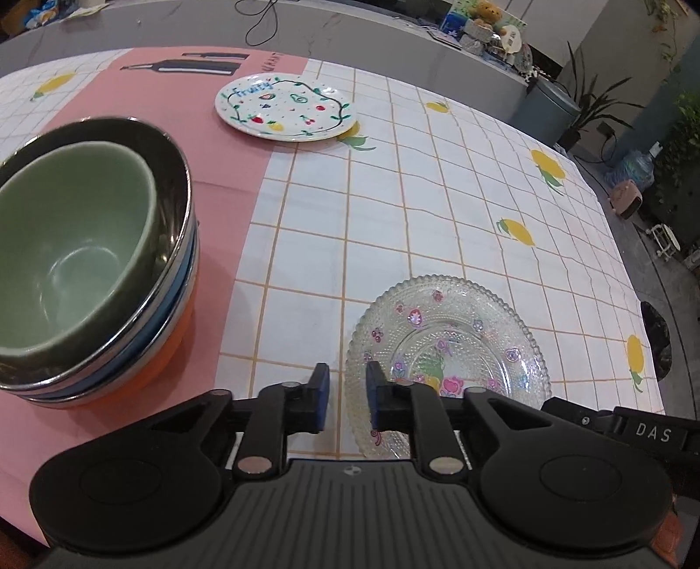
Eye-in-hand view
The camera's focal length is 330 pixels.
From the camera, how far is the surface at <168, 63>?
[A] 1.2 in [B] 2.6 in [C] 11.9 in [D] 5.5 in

C

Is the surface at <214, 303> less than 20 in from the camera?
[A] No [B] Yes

B

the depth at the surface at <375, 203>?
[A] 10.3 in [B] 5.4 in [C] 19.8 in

A

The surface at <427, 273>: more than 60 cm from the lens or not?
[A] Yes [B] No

B

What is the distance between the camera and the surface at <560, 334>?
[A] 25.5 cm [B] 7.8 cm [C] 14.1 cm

A

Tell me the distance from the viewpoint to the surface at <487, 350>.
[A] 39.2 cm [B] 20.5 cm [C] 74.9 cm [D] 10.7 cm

B

